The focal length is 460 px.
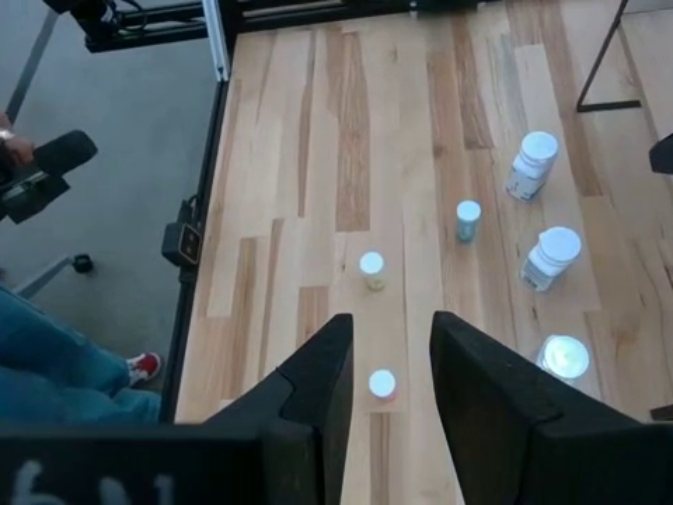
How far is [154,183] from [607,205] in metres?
1.717

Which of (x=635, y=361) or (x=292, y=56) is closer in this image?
(x=635, y=361)

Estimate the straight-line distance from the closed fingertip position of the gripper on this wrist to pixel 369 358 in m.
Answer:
0.434

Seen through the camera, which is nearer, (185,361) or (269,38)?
(185,361)

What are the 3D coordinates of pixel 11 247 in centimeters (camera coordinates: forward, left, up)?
(187.2, 131.8, 2.0)

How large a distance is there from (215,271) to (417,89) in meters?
0.402

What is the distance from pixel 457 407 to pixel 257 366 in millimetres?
489

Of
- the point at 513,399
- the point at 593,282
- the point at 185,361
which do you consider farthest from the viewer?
the point at 185,361

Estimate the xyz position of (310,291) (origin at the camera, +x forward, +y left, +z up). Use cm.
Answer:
(57.9, 3.2, -4.9)

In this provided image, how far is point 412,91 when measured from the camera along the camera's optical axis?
2.252 ft

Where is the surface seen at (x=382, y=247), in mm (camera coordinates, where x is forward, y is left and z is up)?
(585, -59, 6)

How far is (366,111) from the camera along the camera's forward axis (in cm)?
68.7

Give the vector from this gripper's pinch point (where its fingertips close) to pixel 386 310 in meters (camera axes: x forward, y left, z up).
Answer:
(0.440, -0.046, -0.051)

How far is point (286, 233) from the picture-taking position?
62.1 centimetres

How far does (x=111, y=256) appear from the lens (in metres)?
1.754

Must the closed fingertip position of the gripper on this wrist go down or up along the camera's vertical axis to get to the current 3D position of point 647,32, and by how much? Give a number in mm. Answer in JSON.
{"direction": "up", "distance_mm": 252}

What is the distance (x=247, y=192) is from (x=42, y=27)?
264.8 centimetres

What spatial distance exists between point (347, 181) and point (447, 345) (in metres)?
0.560

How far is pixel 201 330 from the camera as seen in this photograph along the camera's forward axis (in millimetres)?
583

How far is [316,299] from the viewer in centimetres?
57.2

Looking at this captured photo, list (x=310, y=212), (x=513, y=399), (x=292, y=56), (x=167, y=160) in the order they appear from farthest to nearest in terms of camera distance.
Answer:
1. (x=167, y=160)
2. (x=292, y=56)
3. (x=310, y=212)
4. (x=513, y=399)

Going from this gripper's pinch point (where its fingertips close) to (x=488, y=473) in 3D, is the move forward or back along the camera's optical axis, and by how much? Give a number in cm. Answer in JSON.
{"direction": "back", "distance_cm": 3.5}

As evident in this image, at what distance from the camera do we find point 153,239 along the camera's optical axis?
1752 mm

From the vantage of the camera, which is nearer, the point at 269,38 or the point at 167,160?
the point at 269,38

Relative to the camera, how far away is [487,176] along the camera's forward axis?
601 mm

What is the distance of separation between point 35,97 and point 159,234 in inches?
46.55

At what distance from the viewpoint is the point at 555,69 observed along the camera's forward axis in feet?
2.147
